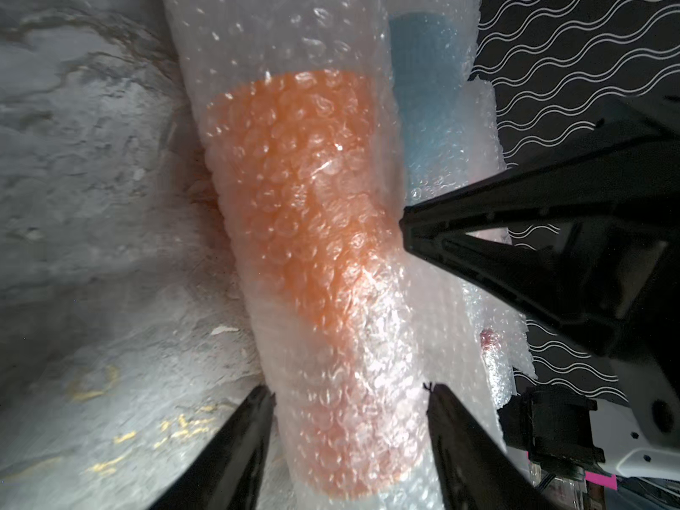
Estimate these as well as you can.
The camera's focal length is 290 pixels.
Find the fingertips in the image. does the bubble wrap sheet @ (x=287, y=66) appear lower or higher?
higher
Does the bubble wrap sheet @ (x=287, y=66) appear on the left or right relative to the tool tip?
left
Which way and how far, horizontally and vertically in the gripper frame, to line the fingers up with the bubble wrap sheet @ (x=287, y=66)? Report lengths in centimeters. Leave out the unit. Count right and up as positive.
-2.6, 9.6
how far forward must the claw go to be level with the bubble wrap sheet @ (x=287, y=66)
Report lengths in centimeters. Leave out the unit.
6.4
